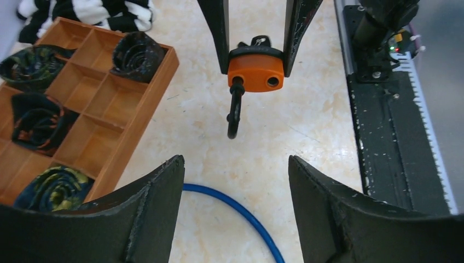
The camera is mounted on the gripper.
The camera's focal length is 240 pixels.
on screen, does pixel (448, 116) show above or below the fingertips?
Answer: Above
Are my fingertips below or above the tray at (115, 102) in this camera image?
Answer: Below
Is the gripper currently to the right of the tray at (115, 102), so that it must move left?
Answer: Yes
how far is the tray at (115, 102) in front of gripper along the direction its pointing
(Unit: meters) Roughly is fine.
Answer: 0.25 metres
